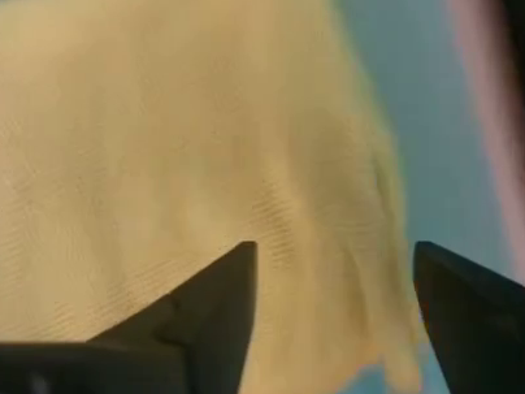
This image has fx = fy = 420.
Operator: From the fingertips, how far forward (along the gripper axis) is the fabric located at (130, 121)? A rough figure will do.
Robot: 4 centimeters.
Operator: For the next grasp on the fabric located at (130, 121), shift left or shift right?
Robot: Left.
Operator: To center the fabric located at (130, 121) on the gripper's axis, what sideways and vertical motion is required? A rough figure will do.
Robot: Left by 6 centimeters, up by 3 centimeters.
